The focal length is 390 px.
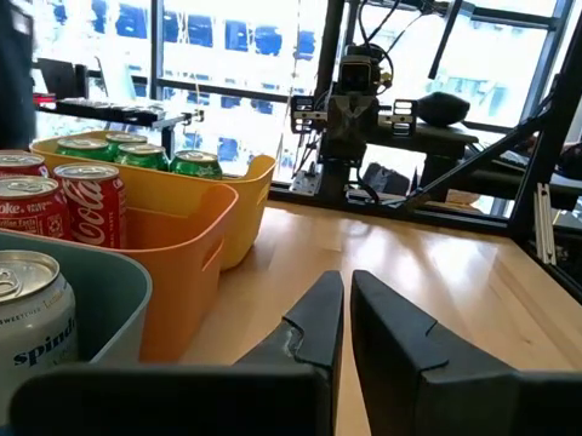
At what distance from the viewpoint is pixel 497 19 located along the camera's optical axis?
2.509m

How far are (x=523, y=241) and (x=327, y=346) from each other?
2.582 feet

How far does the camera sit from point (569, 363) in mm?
375

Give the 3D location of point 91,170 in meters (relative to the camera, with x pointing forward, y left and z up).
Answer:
(0.378, 0.191, 0.046)

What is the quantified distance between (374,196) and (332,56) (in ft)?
0.892

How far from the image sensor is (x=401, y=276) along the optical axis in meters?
0.508

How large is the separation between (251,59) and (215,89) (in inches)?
12.62

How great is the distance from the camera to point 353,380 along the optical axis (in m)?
0.324

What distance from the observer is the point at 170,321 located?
30.5 cm

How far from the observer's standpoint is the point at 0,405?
18.5 cm

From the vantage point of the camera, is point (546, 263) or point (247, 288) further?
point (546, 263)

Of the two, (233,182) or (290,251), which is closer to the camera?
(233,182)

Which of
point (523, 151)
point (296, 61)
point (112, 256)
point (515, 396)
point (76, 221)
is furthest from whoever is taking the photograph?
point (296, 61)

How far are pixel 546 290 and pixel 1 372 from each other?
58.6cm

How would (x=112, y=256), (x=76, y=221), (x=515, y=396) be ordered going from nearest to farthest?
(x=515, y=396) → (x=112, y=256) → (x=76, y=221)

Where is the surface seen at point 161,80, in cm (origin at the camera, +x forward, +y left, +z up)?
(272.9, 89.3, 95.3)

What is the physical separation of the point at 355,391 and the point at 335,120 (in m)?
0.375

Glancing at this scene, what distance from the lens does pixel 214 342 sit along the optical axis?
1.145ft

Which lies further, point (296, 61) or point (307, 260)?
point (296, 61)

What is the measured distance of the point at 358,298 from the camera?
9.1 cm

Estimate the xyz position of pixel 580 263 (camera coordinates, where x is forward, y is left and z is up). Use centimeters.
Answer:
(70.2, -53.0, -8.3)

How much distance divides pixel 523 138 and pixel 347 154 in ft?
1.027

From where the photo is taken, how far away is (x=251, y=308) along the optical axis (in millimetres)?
405
